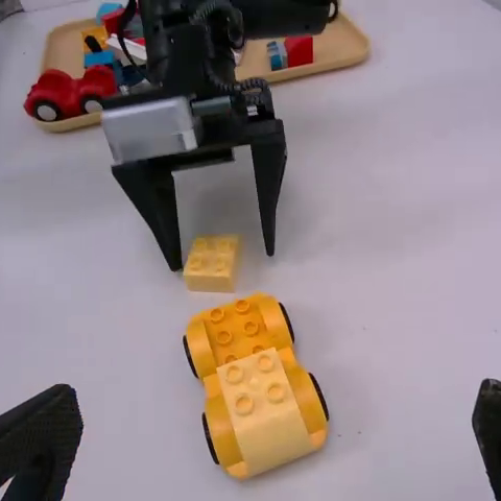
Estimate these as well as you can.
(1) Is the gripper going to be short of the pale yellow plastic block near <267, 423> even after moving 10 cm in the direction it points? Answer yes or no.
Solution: no
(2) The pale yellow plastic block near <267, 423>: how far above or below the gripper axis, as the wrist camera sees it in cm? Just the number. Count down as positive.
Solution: +7.8
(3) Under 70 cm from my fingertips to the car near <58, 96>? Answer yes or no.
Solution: yes
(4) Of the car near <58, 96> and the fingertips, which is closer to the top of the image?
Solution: the car near <58, 96>
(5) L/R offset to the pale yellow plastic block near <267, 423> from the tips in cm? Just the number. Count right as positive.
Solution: -0.3
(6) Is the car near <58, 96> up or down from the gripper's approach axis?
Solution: up
